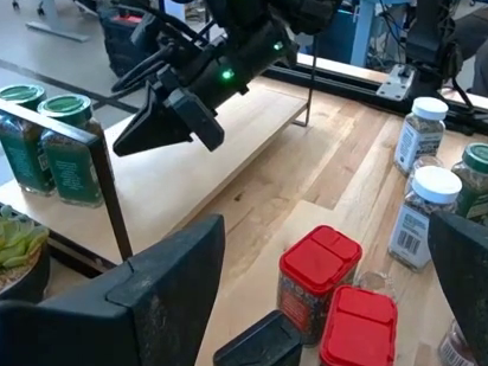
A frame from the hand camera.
Prompt: Picture this frame reflected across its horizontal center line. On which side of the green-lidded spice jar at (66, 108), right or left, does the green lid at (482, 158) land?
Response: right

Prompt: Would the green-lidded spice jar at (66, 108) have to shift left in the image to move horizontally toward the green lid at (482, 158)?
Response: no

